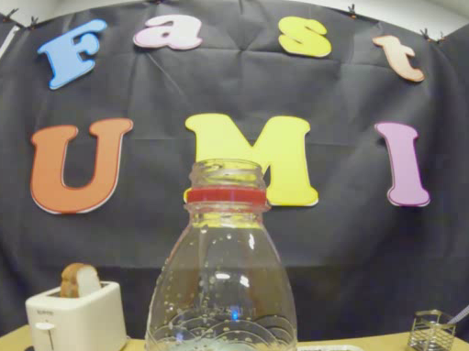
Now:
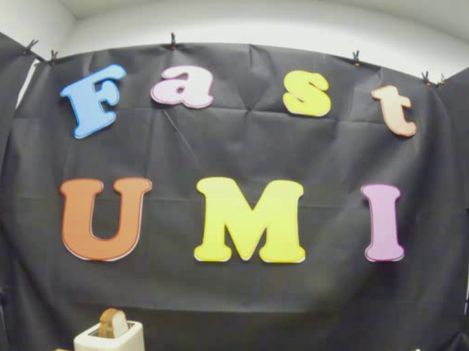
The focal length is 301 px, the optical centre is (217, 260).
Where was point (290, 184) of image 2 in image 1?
[294, 120]
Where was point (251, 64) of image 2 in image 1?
[242, 11]
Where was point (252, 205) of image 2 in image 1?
[252, 141]
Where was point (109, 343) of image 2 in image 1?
[69, 303]
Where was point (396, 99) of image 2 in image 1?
[398, 47]
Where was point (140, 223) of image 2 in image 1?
[119, 166]
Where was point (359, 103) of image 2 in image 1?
[360, 49]
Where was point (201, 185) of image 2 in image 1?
[190, 122]
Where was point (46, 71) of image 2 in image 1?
[25, 35]
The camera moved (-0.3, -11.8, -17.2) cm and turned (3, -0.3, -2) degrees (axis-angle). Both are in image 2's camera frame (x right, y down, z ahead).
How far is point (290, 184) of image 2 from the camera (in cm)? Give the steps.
In image 1: (294, 120)
Lens distortion: too large to triangulate
Depth ~ 92.5 cm
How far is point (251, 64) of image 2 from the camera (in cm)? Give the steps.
In image 1: (242, 11)
Lens distortion: too large to triangulate
Depth ~ 92.6 cm
